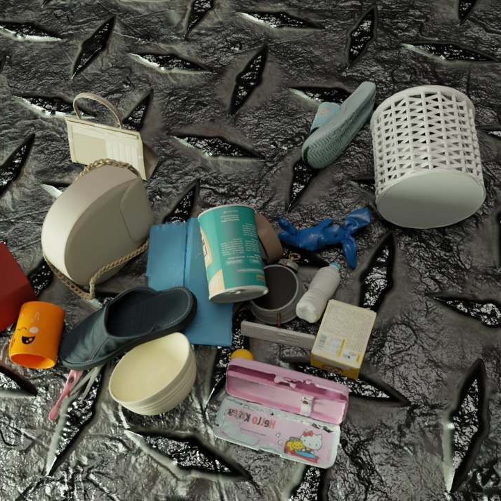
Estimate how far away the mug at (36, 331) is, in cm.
112.9
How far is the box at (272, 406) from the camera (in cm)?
101.1
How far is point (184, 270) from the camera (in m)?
1.10
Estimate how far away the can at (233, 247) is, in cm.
107.9
